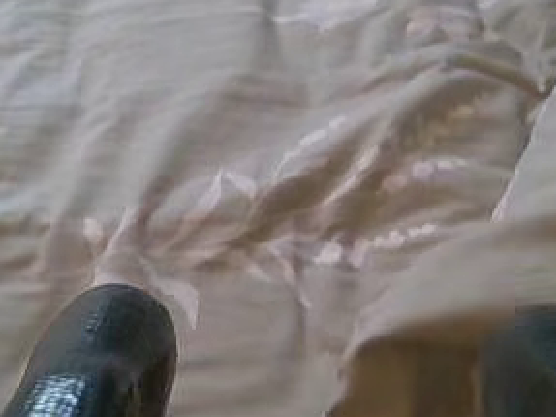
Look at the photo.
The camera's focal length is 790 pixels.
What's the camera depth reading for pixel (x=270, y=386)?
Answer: ~35.7 cm
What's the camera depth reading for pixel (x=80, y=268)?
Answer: ~41.0 cm
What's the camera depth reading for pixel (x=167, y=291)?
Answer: ~39.7 cm
